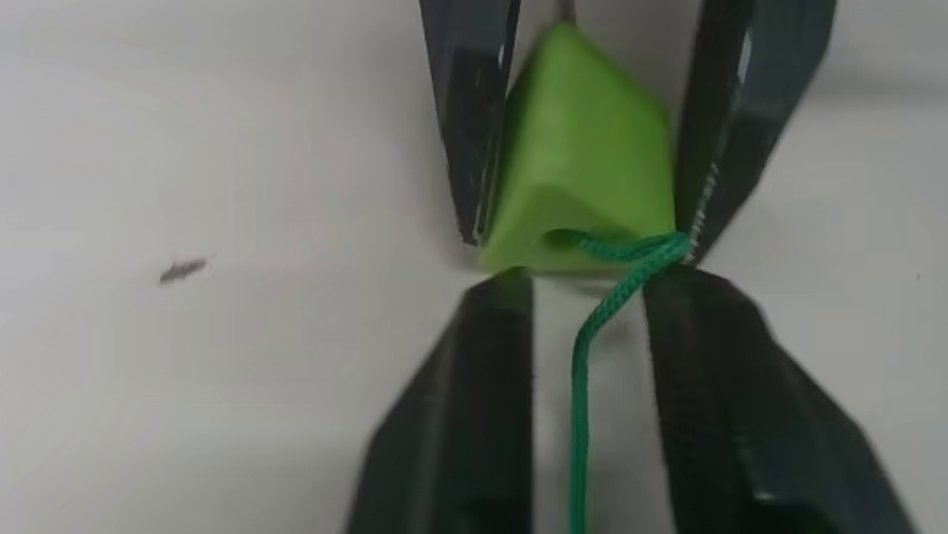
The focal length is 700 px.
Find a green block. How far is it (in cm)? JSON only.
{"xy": [587, 136], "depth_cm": 10.1}
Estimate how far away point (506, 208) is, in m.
0.10
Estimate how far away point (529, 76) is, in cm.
10.6
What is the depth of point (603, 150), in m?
0.10
